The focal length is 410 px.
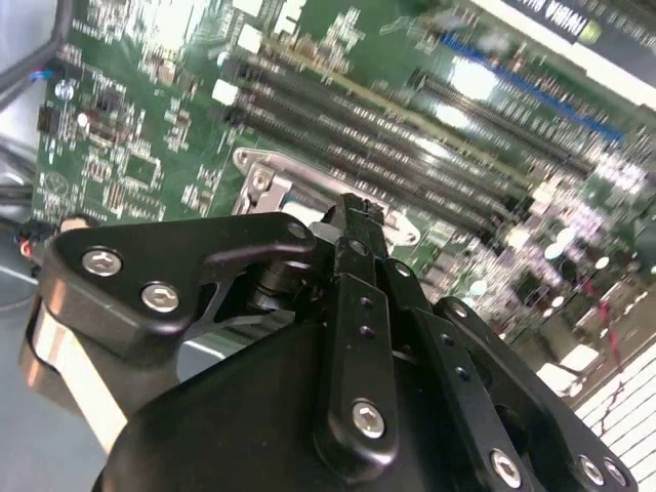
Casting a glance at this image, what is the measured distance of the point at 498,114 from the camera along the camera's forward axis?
17.7 cm

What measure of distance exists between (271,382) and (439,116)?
152 mm

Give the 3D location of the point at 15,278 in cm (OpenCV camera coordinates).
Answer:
(-17.7, 1.9, 22.9)

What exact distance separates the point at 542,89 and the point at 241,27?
13.3 centimetres

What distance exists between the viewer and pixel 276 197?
200 millimetres

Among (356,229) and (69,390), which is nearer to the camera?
(69,390)

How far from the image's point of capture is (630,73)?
10.8 cm

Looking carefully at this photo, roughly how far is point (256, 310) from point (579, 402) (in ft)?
0.65

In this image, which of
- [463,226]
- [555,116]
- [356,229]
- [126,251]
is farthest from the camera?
[463,226]

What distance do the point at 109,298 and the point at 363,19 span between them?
15.4cm

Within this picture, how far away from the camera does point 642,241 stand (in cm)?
20.4

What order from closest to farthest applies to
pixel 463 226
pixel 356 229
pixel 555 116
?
pixel 356 229 → pixel 555 116 → pixel 463 226

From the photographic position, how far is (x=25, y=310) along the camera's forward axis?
0.22m

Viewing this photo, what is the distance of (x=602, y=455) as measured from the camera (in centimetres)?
8.2

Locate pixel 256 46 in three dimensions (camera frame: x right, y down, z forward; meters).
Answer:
(-0.027, -0.078, 0.159)

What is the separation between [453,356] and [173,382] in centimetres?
5.6

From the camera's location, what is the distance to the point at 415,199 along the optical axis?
0.664ft

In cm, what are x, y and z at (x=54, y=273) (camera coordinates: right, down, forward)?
(-4.4, 0.5, 6.5)

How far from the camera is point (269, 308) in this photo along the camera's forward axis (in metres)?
0.11

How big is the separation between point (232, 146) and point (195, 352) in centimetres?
12.7

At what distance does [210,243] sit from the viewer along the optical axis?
0.291 ft

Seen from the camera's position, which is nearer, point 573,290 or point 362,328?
point 362,328

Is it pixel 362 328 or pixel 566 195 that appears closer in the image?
pixel 362 328
